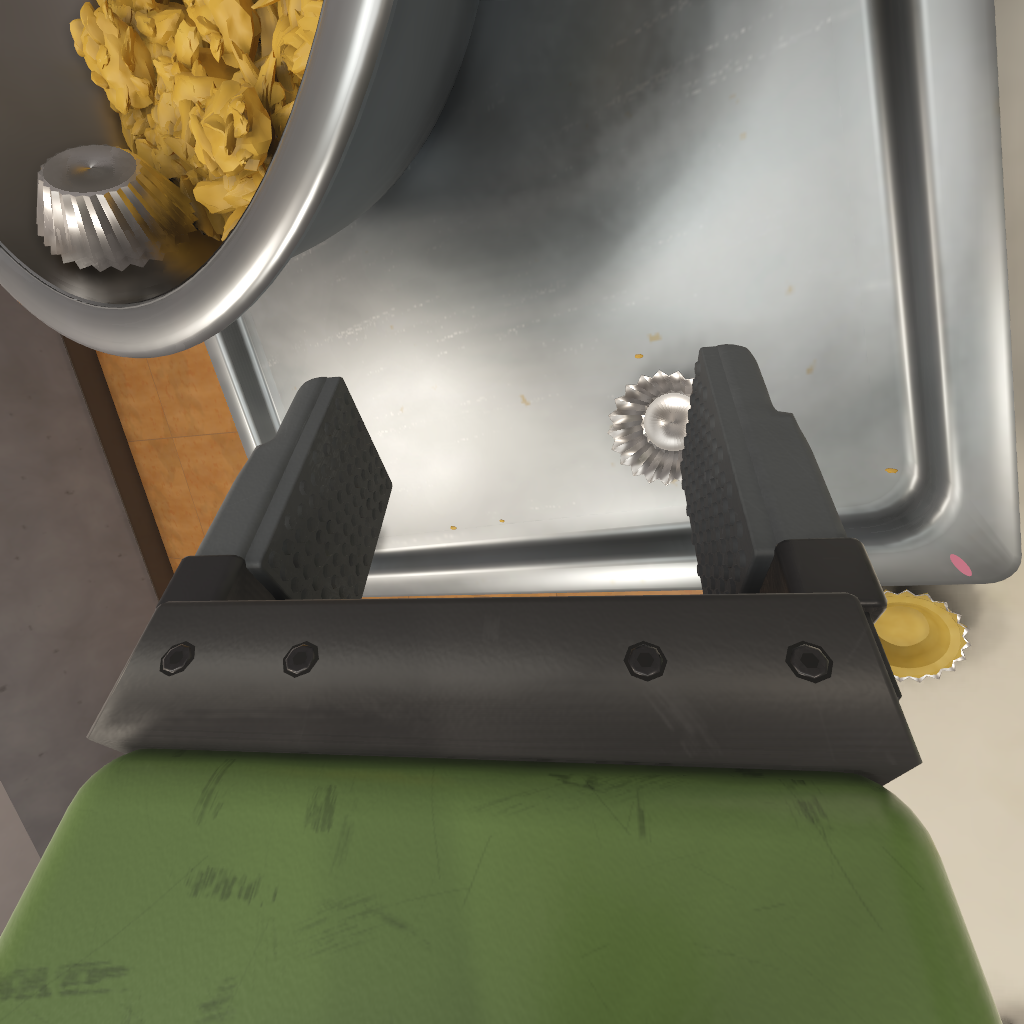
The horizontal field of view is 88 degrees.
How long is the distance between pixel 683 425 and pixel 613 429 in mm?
32

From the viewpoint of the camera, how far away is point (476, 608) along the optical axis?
0.07 metres

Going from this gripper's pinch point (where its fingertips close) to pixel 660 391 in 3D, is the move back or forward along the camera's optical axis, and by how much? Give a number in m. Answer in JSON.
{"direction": "forward", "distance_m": 0.111}

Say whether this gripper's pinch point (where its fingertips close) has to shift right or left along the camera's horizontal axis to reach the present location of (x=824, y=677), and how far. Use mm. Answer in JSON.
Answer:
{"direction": "right", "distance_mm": 31}

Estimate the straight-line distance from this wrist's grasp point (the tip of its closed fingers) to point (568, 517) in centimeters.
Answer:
16.3

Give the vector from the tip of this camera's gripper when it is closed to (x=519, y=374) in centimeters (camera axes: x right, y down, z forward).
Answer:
(0.1, -5.1, 14.6)

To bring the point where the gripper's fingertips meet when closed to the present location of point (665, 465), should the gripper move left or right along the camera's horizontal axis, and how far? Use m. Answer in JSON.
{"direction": "right", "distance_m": 0.068}

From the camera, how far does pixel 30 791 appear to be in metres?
1.85

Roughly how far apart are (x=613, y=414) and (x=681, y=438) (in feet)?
0.11

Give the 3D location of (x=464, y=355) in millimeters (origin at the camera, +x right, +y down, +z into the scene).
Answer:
(-26, -85, 288)

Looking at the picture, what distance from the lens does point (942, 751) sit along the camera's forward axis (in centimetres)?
28.2

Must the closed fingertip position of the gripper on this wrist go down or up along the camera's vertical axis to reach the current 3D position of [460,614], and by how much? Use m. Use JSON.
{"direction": "down", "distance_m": 0.034}

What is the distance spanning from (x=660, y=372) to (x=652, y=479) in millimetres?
47

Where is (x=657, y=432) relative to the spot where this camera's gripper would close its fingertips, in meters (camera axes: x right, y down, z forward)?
(0.066, -0.016, 0.119)

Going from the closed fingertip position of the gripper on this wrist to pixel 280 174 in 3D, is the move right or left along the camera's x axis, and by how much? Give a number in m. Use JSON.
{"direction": "left", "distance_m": 0.065}

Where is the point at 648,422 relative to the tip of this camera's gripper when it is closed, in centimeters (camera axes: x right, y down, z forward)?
(6.2, -2.1, 12.0)

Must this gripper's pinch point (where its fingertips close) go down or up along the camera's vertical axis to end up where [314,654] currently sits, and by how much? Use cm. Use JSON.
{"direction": "down", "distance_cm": 3.9}

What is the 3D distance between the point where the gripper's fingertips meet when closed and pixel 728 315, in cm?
14.0

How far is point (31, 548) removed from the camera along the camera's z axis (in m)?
1.84

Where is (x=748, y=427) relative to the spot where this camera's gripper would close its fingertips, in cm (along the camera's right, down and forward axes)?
(3.8, 0.6, -3.8)
